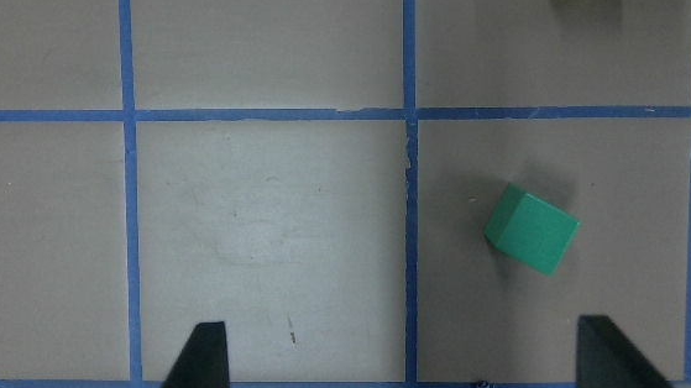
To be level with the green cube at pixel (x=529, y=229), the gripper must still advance 0.27 m.
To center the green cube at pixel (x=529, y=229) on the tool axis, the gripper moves 0.12 m right and 0.05 m down.
